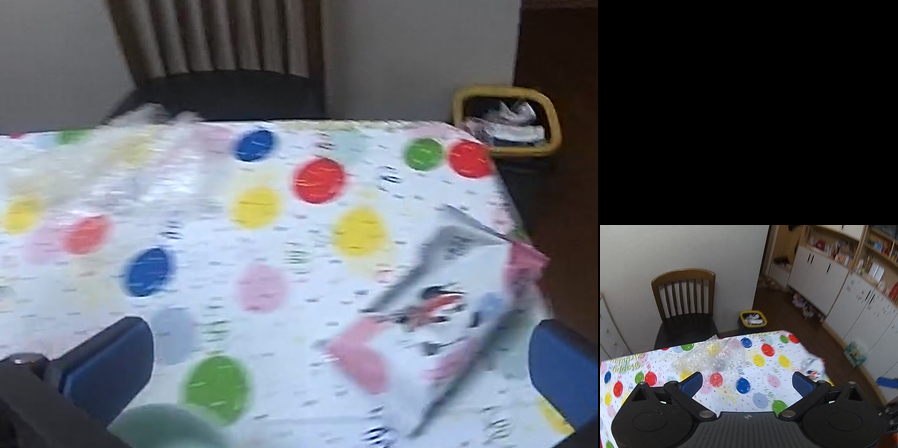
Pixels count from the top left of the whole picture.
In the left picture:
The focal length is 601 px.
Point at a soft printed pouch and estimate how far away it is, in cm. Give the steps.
Pixel: (438, 321)
Opposite edges: (367, 396), (503, 237)
Size in pixels = sqrt((503 - 367)^2 + (396 - 237)^2) = 209 px
Actual size ≈ 12.4 cm
Distance = focal length * actual size / size in pixels = 601 * 12.4 / 209 = 35.7 cm
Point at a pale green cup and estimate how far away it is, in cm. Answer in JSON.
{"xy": [180, 445], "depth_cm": 26.8}
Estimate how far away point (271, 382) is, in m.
0.342
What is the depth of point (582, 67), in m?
1.881
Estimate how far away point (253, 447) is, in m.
0.310
